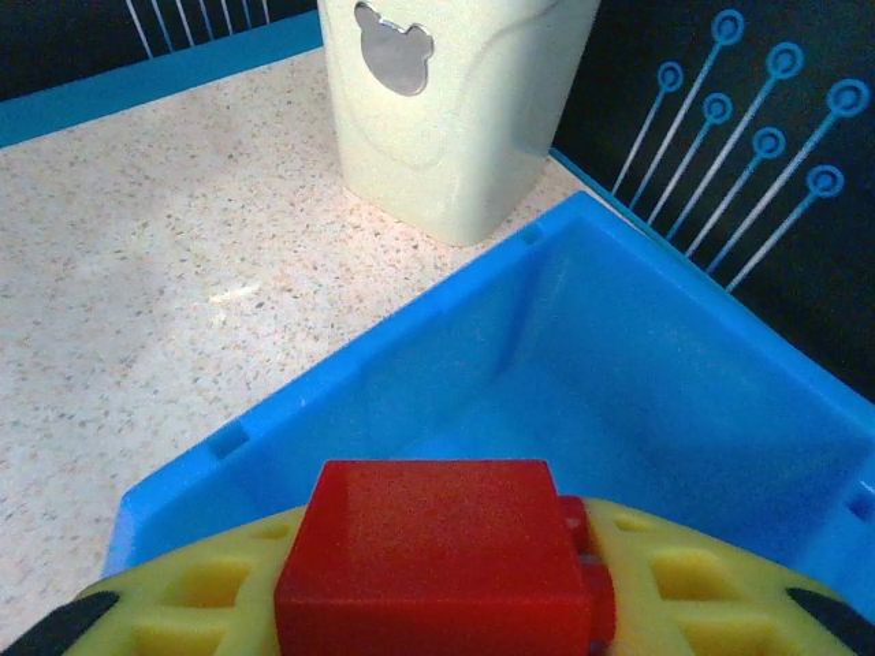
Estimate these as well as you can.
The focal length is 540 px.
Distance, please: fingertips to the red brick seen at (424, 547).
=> 2.3cm.
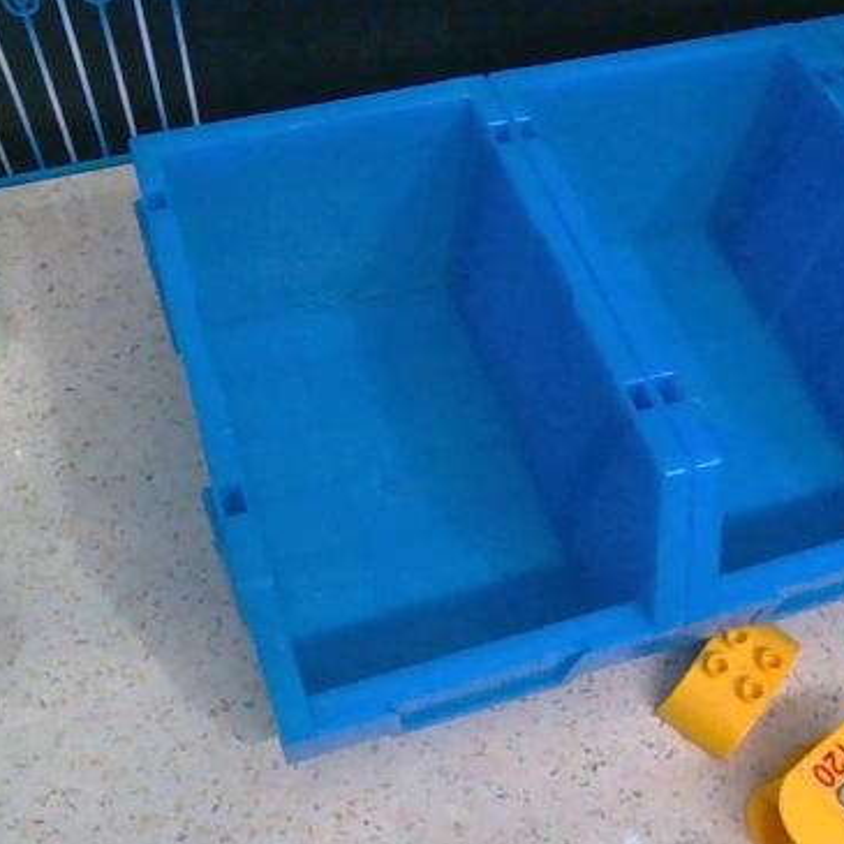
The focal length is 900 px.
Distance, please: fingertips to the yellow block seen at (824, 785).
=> 29.3cm.
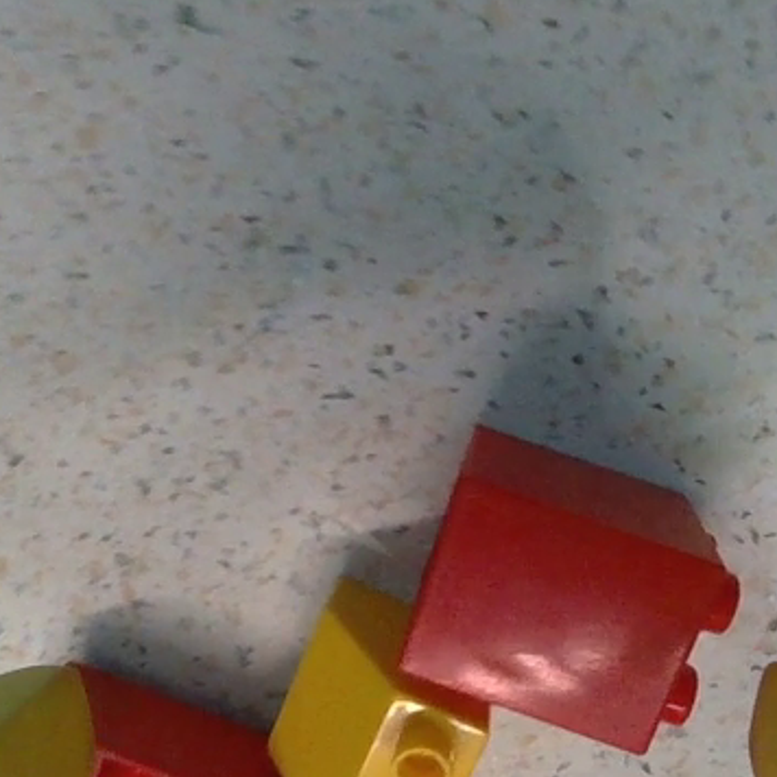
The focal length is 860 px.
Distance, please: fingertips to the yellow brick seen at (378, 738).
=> 4.3cm.
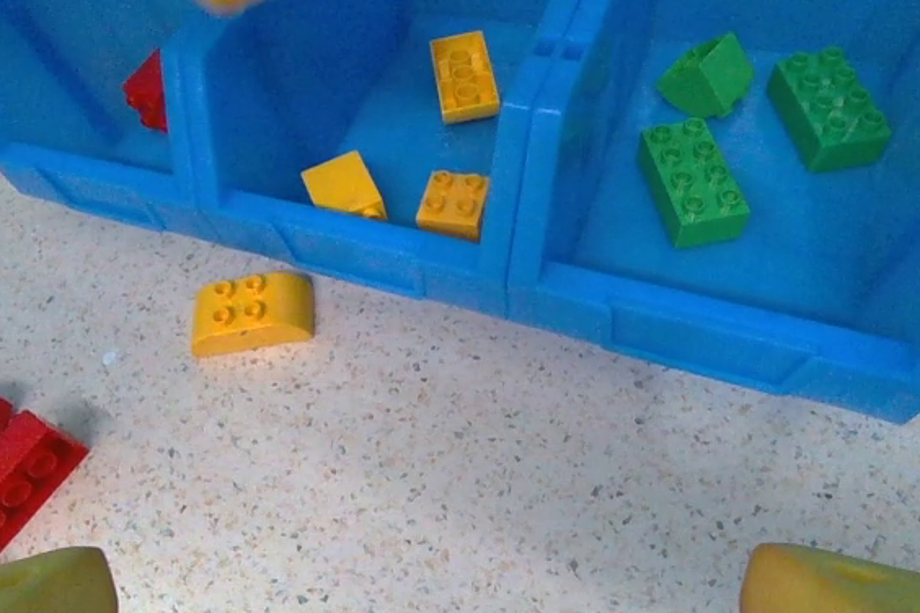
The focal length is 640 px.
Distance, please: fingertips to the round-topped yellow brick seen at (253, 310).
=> 23.8cm.
